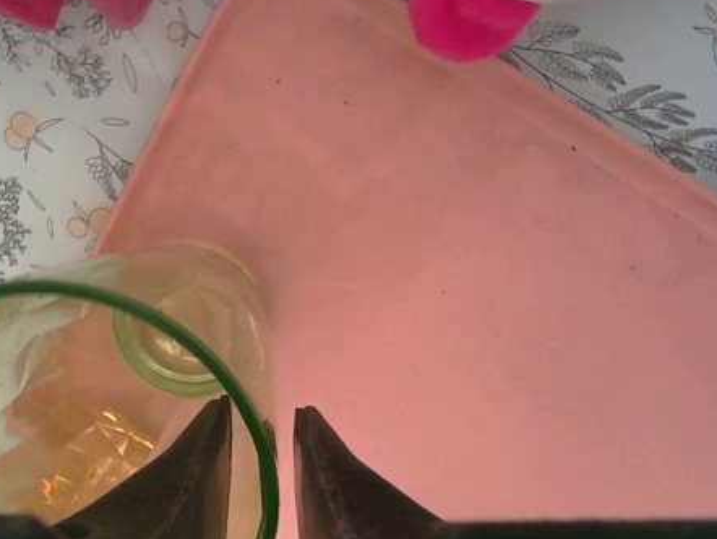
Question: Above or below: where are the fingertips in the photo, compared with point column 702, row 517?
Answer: Above.

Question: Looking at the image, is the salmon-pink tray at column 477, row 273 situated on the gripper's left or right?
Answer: Right!

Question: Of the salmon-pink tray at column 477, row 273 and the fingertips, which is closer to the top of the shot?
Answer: The salmon-pink tray at column 477, row 273.

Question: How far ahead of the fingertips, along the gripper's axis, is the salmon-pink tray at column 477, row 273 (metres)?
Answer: 0.09 metres forward.

